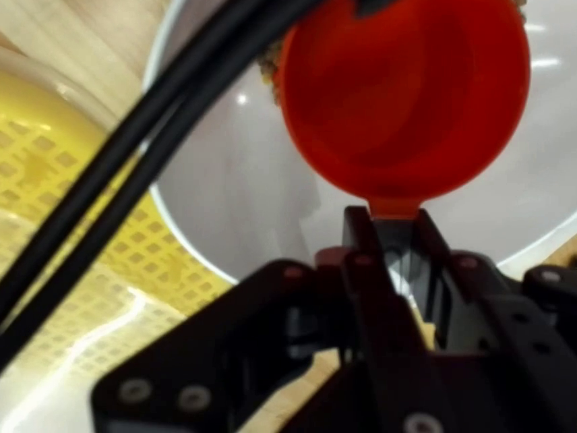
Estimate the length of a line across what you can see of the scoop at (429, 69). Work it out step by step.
Real span: about 8.0 cm
Edge pixels: (301, 154), (517, 11)
Apparent span = sqrt((517 - 301)^2 + (154 - 11)^2) = 259 px
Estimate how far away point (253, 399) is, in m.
0.105
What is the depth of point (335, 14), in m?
0.169
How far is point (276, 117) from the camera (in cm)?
20.4
